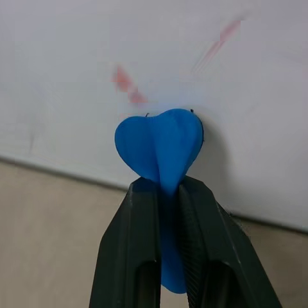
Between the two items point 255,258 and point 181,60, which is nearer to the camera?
point 255,258

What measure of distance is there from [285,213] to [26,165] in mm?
158

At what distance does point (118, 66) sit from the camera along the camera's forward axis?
9.9cm

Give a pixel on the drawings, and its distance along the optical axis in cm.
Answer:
(128, 87), 10.4 cm

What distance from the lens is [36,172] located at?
0.17 meters

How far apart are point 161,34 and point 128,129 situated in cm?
3.6

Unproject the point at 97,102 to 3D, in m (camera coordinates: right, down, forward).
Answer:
(-0.026, -0.024, 0.114)

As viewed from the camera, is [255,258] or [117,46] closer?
[255,258]

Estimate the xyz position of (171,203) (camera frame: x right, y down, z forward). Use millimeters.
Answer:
(6, 17, 88)

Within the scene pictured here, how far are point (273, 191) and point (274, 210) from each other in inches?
0.56

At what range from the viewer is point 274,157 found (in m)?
0.11

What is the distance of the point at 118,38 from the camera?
9.1 centimetres

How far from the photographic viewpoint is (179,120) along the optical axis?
0.10 meters

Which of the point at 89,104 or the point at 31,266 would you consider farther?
the point at 31,266

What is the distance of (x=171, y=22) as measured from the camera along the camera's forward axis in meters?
0.08

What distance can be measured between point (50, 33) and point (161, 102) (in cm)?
5.1

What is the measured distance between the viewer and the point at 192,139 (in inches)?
3.71

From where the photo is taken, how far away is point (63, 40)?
0.10m
